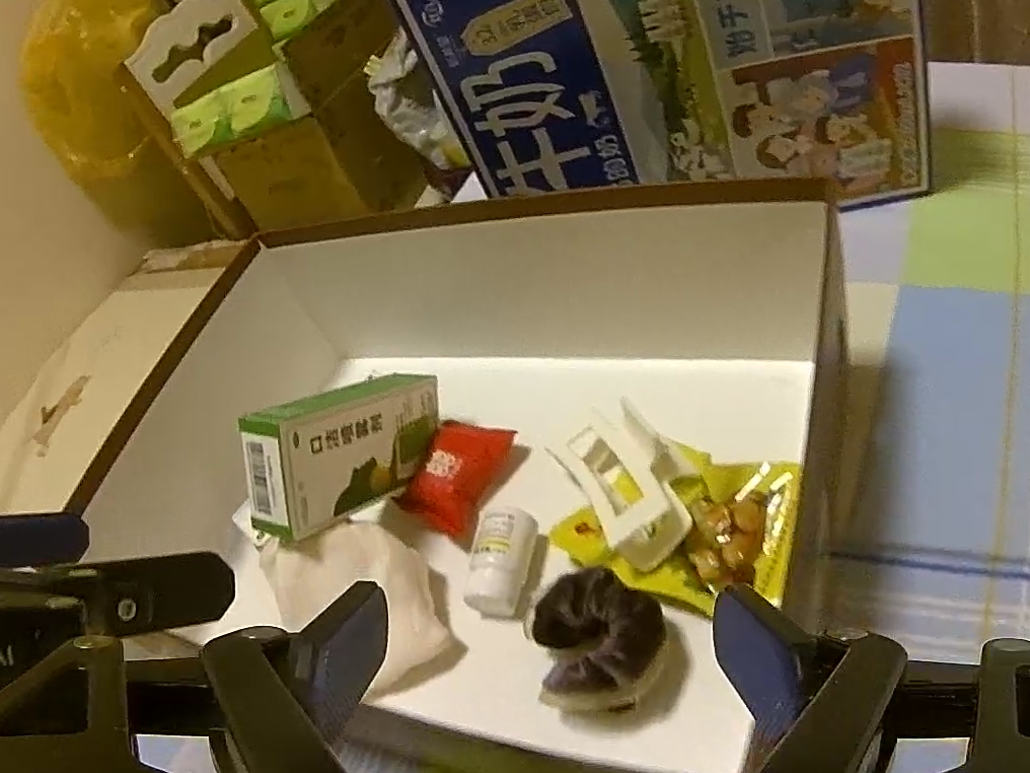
**Question:** If this photo were rotated a quarter turn clockwise, would the white clip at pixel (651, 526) end up above or below the red packet at pixel (464, 458)?
**Answer:** Below

**Question:** A tool is carried from the red packet at pixel (464, 458) straight over to the white clip. Does it head left or right in the picture?
**Answer:** Right

